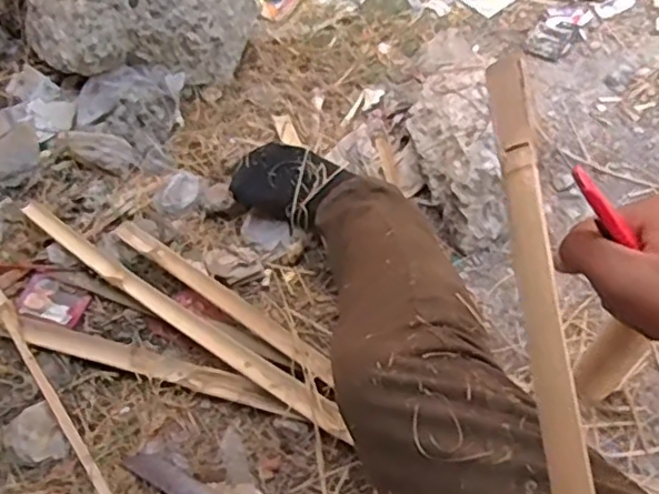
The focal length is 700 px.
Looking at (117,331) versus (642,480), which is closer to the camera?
(642,480)

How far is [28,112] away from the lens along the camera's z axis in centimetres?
102.4

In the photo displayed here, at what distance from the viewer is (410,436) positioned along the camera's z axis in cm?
47.1

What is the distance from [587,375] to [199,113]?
0.653m

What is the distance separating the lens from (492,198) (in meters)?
0.883

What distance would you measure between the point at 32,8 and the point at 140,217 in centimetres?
40.6

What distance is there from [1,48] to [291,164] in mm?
516

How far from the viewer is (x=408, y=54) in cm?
116.4

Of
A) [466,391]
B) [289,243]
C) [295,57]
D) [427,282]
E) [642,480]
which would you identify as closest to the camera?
[466,391]

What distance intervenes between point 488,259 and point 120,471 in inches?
20.95

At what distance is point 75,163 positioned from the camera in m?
1.005

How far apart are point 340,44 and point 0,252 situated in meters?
0.617

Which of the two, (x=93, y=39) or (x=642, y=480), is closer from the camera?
(x=642, y=480)

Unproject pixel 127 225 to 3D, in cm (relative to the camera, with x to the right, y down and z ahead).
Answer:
(-26.3, -2.7, 89.0)

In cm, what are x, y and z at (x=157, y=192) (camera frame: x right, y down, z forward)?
(-24.2, -7.7, 96.7)

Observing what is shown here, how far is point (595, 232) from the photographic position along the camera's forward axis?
37.7 centimetres

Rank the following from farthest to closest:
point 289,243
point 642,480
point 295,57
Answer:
point 295,57 → point 289,243 → point 642,480

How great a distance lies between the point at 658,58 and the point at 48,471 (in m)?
1.061

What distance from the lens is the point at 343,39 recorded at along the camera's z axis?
1.155 metres

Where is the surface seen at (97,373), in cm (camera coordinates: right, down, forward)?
(-27.6, 15.1, 81.1)

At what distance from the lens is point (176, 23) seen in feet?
3.262

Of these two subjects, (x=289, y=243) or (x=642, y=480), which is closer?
(x=642, y=480)

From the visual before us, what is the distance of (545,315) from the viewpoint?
311 millimetres
